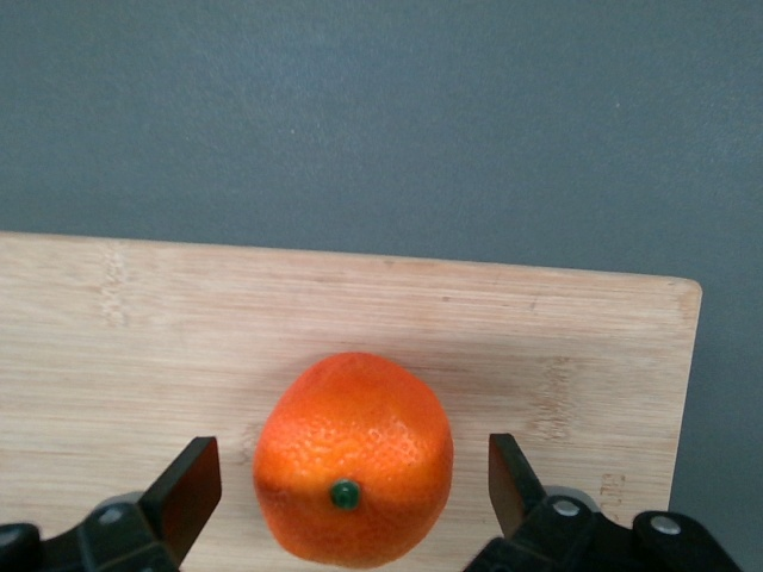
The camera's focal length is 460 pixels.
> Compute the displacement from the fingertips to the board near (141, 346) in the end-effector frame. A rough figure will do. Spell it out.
left nine centimetres, up four centimetres, forward three centimetres
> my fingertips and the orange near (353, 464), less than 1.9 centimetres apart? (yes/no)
no
